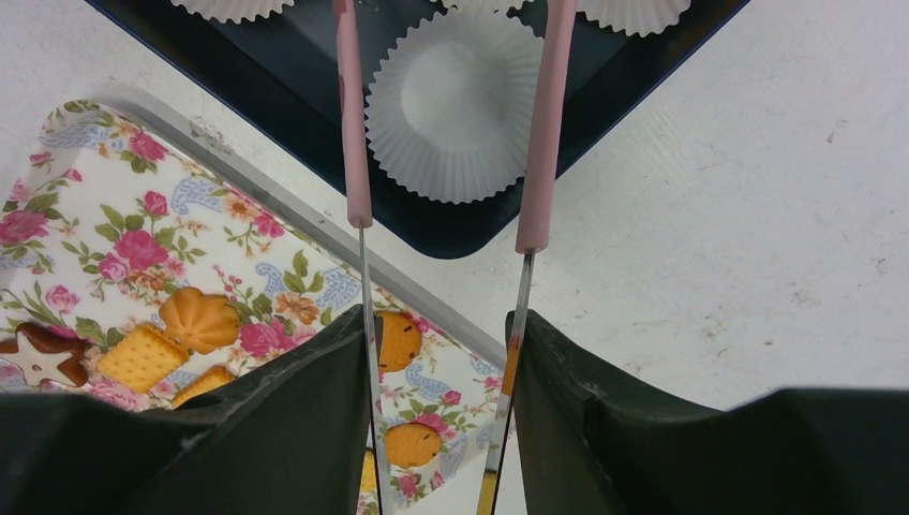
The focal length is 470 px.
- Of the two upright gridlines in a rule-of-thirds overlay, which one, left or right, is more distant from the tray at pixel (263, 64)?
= right
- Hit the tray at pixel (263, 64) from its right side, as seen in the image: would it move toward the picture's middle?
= no
